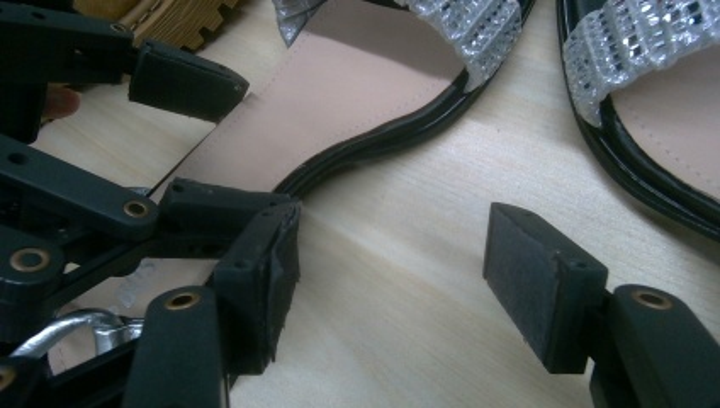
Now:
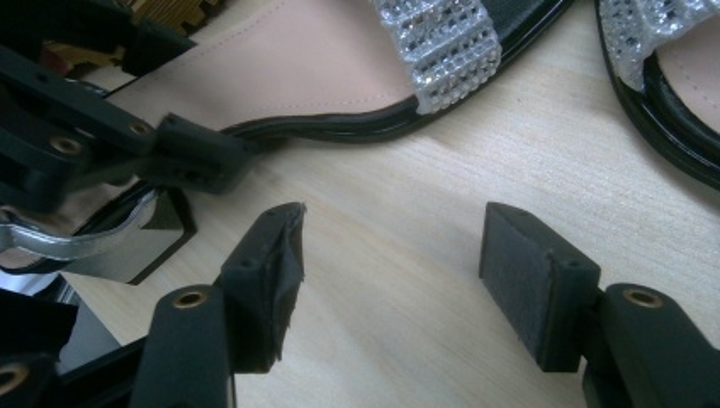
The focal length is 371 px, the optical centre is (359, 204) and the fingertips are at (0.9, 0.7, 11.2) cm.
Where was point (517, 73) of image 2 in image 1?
[496, 106]
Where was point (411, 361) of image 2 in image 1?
[402, 370]
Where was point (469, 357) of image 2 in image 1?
[455, 366]
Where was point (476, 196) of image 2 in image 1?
[459, 217]
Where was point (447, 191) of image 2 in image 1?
[434, 212]
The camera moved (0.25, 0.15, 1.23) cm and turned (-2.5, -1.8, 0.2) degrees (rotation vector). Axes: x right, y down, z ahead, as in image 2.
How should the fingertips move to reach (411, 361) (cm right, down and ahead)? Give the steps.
Match in image 1: (402, 370)
Lens distortion: small
Corrected for the turn = (402, 370) rotated by (2.5, 1.8, -0.2) degrees = (414, 351)
Shift in y = 351 − 361 = -10 px
Pixels from centre = 351 − 204 = 147 px
Depth = (focal length × move down − pixels from centre × move ahead) / shift = (371 × 0.15 − 147 × 1.23) / (-10) = (55.65 − 180.81) / (-10) = -125.16 / (-10) = 12.5 cm
Right of the camera = (x − centre x) × depth / focal length = (411 − 359) × 12.5 / 371 = 1.8 cm
Down from the camera = (y − centre y) × depth / focal length = (361 − 204) × 12.5 / 371 = 5.3 cm
Offset = (right, down, depth) − fingertips = (1.8, 5.3, 12.5) − (0.9, 0.7, 11.2) = (0.9, 4.6, 1.3) cm
Between the fingers? no
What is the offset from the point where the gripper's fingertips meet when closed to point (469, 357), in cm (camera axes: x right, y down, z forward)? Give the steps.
Match in image 1: (455, 366)
Lens distortion: small
Corrected for the turn = (455, 366) rotated by (2.5, 1.8, -0.2) degrees = (466, 348)
Shift in y = 348 − 357 = -9 px, too small to triangulate
Depth ≈ 11.8 cm
Right of the camera = (x − centre x) × depth / focal length = (469 − 359) × 11.8 / 371 = 3.5 cm
Down from the camera = (y − centre y) × depth / focal length = (357 − 204) × 11.8 / 371 = 4.9 cm
Offset = (right, down, depth) − fingertips = (3.5, 4.9, 11.8) − (0.9, 0.7, 11.2) = (2.6, 4.2, 0.6) cm
Between the fingers? no
